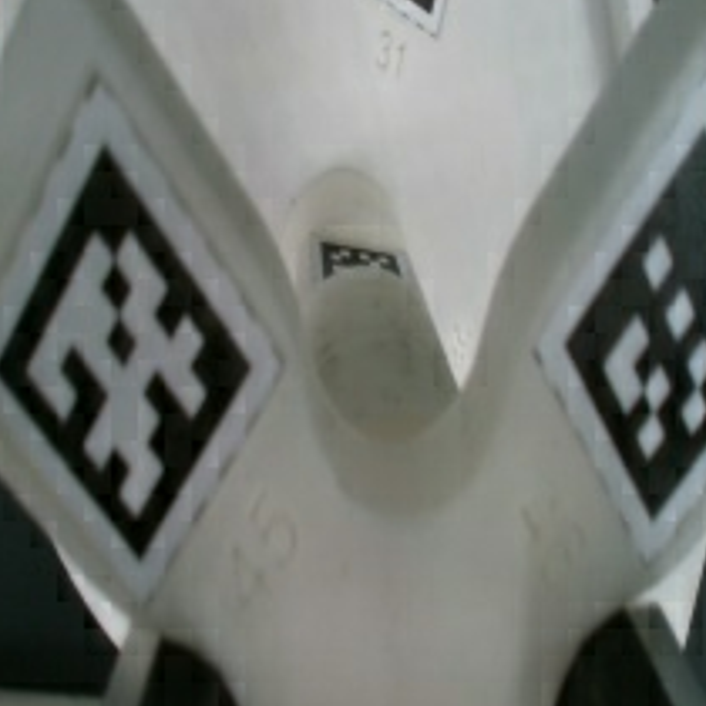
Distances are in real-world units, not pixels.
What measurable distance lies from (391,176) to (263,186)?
1.56 inches

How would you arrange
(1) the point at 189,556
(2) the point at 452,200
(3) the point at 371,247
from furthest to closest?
(2) the point at 452,200
(3) the point at 371,247
(1) the point at 189,556

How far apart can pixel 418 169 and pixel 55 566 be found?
148mm

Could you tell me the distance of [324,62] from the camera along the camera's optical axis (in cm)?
15.6

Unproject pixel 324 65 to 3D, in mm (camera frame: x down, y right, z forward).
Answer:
(-48, -8, 157)

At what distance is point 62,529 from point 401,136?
0.406ft

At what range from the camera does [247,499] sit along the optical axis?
6.2 centimetres

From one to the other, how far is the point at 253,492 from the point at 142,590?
1.5cm

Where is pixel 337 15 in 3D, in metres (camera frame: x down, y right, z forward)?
(-0.055, -0.004, 0.154)

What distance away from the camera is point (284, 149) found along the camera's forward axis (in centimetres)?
16.1

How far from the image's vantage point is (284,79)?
6.15 inches

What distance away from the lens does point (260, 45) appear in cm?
15.3

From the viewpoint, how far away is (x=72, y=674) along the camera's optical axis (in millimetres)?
199

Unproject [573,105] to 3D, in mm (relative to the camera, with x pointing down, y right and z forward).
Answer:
(-44, 69, 167)

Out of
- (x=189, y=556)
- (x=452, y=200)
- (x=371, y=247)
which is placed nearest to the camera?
(x=189, y=556)

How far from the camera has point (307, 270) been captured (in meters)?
0.128

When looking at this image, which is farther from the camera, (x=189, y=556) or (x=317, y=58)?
(x=317, y=58)

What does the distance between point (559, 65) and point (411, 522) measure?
130 mm

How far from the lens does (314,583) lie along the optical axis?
6.5 cm

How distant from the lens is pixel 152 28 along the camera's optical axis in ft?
0.490

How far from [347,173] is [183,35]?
0.170ft

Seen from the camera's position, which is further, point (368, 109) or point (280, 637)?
point (368, 109)

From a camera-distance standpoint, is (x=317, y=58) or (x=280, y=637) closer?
(x=280, y=637)
